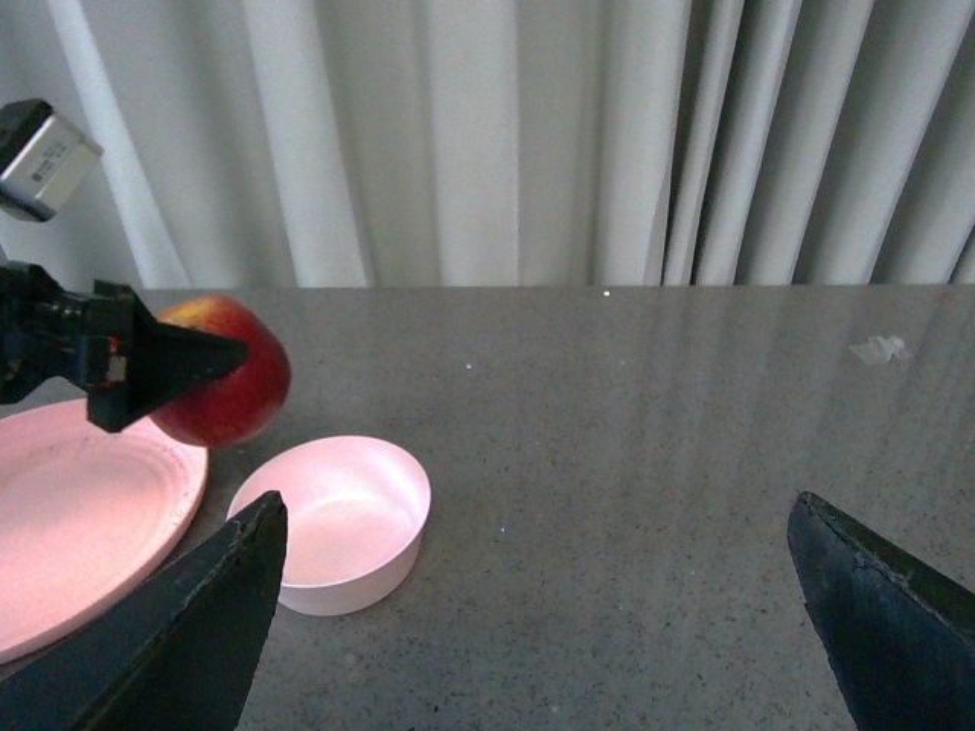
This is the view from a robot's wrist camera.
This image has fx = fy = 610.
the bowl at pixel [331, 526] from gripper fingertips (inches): 13.0
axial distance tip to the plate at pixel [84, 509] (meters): 0.235
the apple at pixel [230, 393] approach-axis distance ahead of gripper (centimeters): 20.2
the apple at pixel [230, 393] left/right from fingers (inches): left by 5.8
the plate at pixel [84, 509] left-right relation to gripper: left
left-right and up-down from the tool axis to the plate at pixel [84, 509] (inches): left by 11.3, down by 8.6
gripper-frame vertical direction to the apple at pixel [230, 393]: down
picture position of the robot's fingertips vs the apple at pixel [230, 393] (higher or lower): lower
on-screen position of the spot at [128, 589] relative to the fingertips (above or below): below
